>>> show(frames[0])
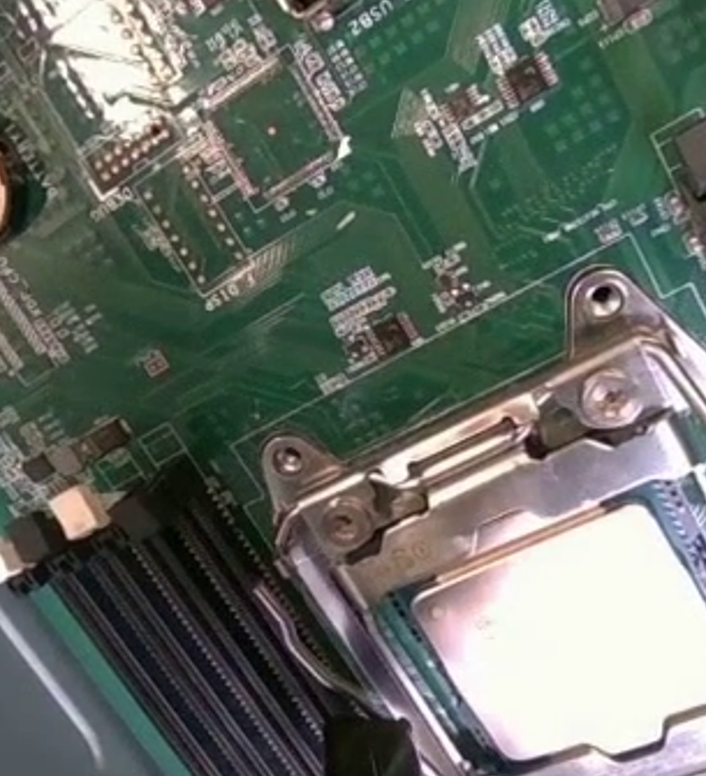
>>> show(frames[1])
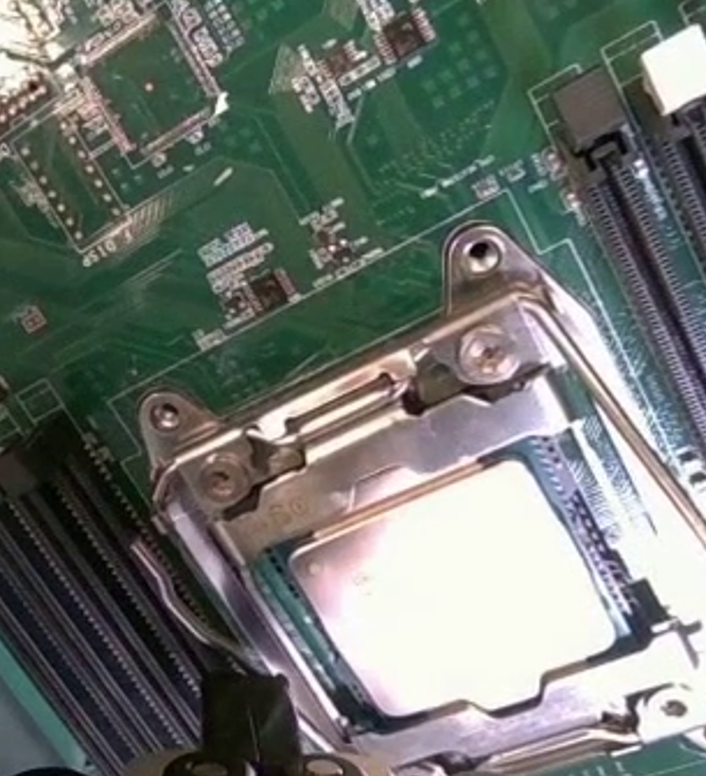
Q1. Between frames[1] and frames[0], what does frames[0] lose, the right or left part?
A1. right

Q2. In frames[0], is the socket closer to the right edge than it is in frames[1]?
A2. yes

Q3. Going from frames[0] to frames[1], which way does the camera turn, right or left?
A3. right

